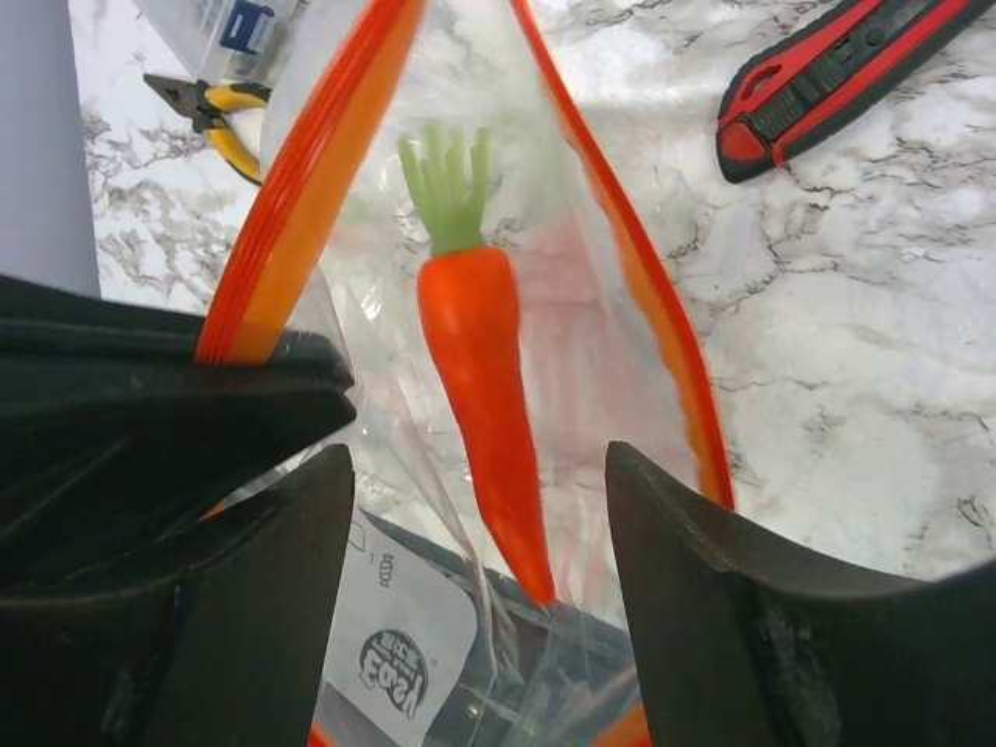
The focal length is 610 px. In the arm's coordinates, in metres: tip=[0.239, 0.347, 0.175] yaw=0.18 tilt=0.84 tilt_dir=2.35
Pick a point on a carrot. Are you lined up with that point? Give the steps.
Carrot: at (500, 467)
Going straight down, the gripper lands at: (673, 355)
Error right in the image ≈ -0.008 m
Error up in the image ≈ -0.012 m
Image right, in the arm's axes = (cos(yaw), sin(yaw)) = (cos(0.18), sin(0.18)) = (0.984, 0.179)
Image up, in the arm's axes = (-sin(yaw), cos(yaw)) = (-0.179, 0.984)
Move = error right × image right + error up × image up = -0.008 × (0.984, 0.179) + (-0.012) × (-0.179, 0.984) = (-0.006, -0.013) m
Target = tip + move = (0.239, 0.347) + (-0.006, -0.013) = (0.233, 0.334) m
Distance to move = √((-0.006)² + (-0.013)²) = 0.014 m
Lined up (within 0.02 m)? 0.014 < 0.02, so yes
